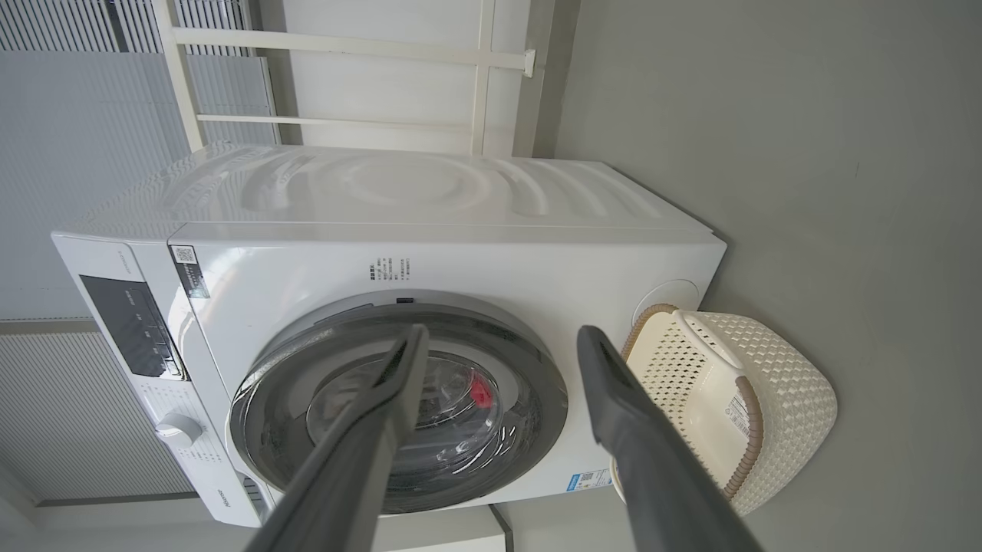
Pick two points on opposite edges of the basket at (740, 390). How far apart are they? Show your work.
Physical span ≈ 22.7 cm
Edge pixels: (678, 309), (800, 470)
Span in pixels = √((800 - 678)² + (470 - 309)²) = 202 px
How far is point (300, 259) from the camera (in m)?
0.437
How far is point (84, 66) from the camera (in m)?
1.137
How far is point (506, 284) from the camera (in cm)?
50.5
